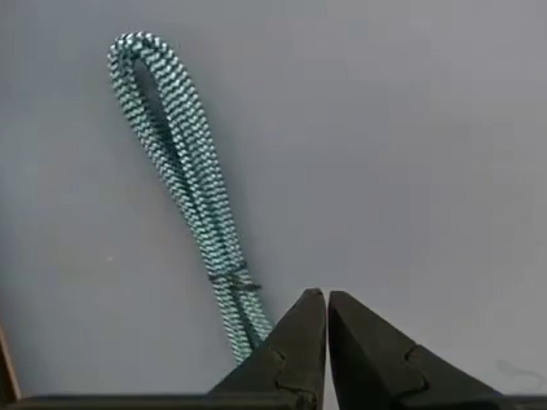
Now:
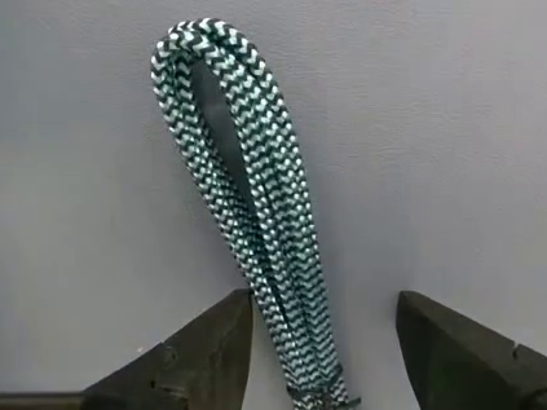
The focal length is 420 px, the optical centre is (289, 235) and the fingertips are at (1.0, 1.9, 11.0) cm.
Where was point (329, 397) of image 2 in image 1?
[237, 279]
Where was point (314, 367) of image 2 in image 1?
[228, 257]
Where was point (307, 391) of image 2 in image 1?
[221, 275]
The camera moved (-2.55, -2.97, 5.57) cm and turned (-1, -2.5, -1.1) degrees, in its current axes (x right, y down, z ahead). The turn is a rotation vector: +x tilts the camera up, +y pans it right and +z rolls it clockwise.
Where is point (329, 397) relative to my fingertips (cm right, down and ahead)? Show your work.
In image 1: (237, 279)
Lens distortion: small
Without the rotation = (237, 279) rotated by (1, 2.5, 1.1) degrees = (255, 271)
Disparity in y = 271 - 397 = -126 px
Pixels from centre = 271 - 235 = 36 px
Depth = (focal length * move down - pixels from centre * move ahead) / disparity = (420 * (-2.97) - 36 * 5.57) / (-126) = (-1247.4 - 200.52) / (-126) = -1447.92 / (-126) = 11.5 cm
Right of the camera = (x - centre x) * depth / focal length = (329 - 289) * 11.5 / 420 = 1.1 cm
Down from the camera = (y - centre y) * depth / focal length = (397 - 235) * 11.5 / 420 = 4.4 cm
Offset = (right, down, depth) - fingertips = (1.1, 4.4, 11.5) - (1.0, 1.9, 11.0) = (0.1, 2.5, 0.5) cm
If I closed now, would that point be between the fingertips? no
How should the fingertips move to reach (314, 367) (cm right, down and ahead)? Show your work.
In image 1: (228, 257)
Lens distortion: small
Without the rotation = (228, 257) rotated by (1, 2.5, 1.1) degrees = (246, 249)
Disparity in y = 249 - 367 = -118 px
Pixels from centre = 249 - 235 = 14 px
Depth = (focal length * move down - pixels from centre * move ahead) / disparity = (420 * (-2.97) - 14 * 5.57) / (-118) = (-1247.4 - 77.98) / (-118) = -1325.38 / (-118) = 11.2 cm
Right of the camera = (x - centre x) * depth / focal length = (314 - 289) * 11.2 / 420 = 0.7 cm
Down from the camera = (y - centre y) * depth / focal length = (367 - 235) * 11.2 / 420 = 3.5 cm
Offset = (right, down, depth) - fingertips = (0.7, 3.5, 11.2) - (1.0, 1.9, 11.0) = (-0.3, 1.6, 0.2) cm
If I closed now, would that point be between the fingertips? maybe
